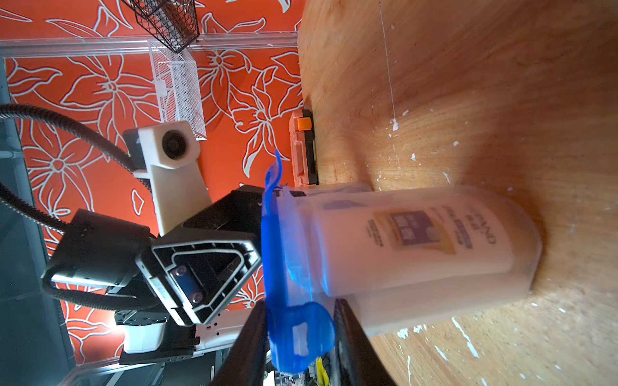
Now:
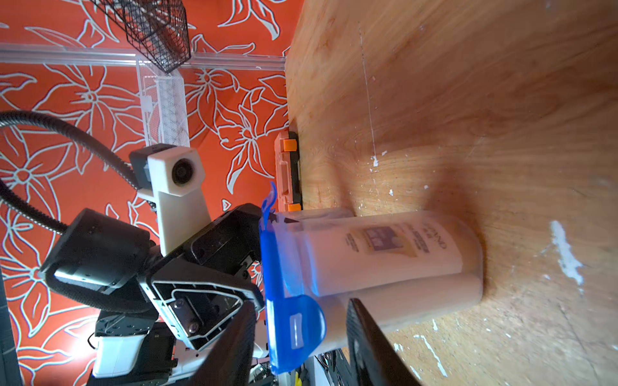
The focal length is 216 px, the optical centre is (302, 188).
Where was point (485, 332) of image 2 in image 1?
[530, 307]
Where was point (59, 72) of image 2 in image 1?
[81, 64]
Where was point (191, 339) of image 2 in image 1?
[196, 310]
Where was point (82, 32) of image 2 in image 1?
[97, 20]
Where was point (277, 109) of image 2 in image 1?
[291, 88]
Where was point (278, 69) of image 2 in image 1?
[291, 46]
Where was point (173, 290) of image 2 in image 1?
[173, 254]
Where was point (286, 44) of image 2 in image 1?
[298, 16]
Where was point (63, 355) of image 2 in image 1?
[105, 327]
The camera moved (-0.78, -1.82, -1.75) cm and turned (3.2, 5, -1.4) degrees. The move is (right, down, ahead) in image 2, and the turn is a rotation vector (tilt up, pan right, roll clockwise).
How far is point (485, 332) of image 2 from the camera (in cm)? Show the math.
Match in image 1: (530, 307)
Lens distortion: small, but non-square pixels can throw off triangulation
Depth by eye ≈ 15.0 cm
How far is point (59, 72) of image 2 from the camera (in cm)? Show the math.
Match in image 1: (81, 64)
Lens distortion: small, but non-square pixels can throw off triangulation
Depth by eye ≈ 67.1 cm
